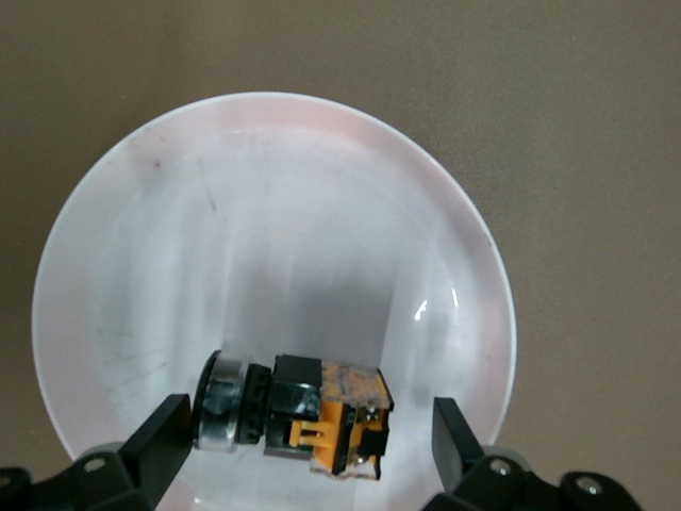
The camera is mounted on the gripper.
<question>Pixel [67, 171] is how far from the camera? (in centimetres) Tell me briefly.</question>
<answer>I'd say 17.5 centimetres.</answer>
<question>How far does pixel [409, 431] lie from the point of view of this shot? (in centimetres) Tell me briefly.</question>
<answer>Somewhere near 16.8 centimetres.</answer>
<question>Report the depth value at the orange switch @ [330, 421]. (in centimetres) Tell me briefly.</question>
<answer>Estimated at 13.9 centimetres.</answer>
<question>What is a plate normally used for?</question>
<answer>Serving or holding food</answer>
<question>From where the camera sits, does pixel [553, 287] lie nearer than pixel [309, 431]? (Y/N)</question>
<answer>N.</answer>
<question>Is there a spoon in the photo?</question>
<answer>No, there is no spoon in view.</answer>
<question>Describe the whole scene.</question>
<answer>A round, pale plate rests on a plain brownish surface. On it lies a component with black, silvery and orange parts and a clear cover. Two black gripper fingers reach in from the bottom edge, one on either side of the component.</answer>
